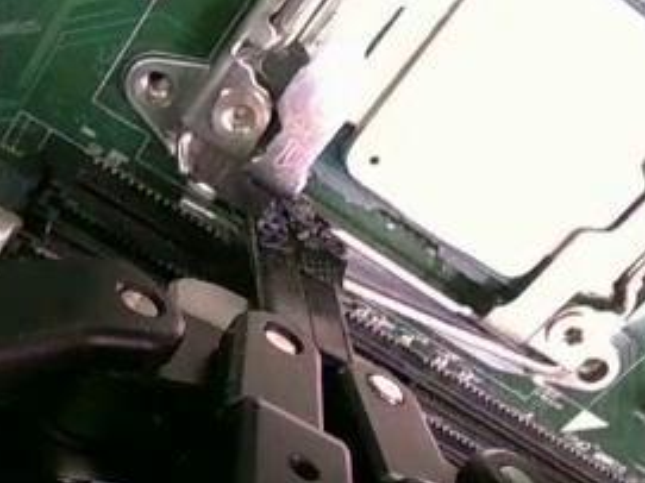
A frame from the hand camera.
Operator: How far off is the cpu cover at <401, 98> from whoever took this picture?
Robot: Depth: 14.4 centimetres.
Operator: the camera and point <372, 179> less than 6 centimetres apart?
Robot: Nope
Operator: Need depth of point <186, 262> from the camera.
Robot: Estimated at 15.8 centimetres.
